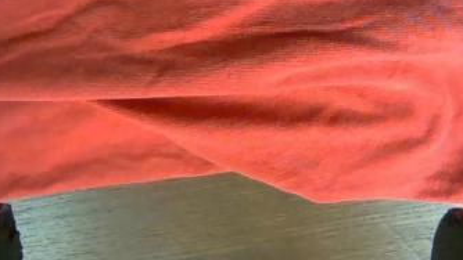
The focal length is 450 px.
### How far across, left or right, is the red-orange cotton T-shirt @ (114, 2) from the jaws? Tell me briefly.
From here, 48 mm left.

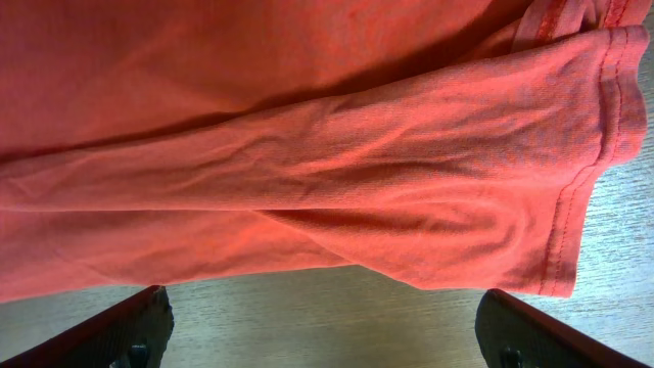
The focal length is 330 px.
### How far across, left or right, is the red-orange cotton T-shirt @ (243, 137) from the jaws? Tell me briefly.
From here, 48 mm left.

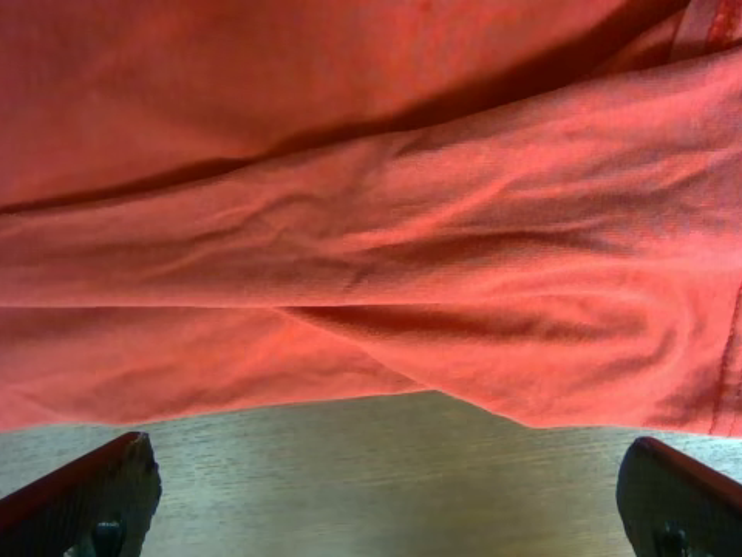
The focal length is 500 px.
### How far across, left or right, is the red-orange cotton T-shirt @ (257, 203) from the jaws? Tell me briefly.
From here, 51 mm left.

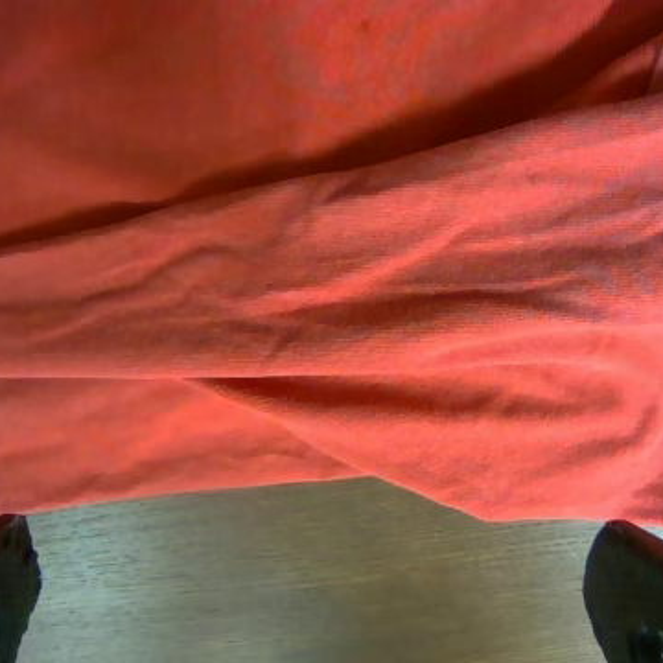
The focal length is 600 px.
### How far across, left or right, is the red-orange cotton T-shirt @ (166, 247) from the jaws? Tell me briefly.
From here, 48 mm left.

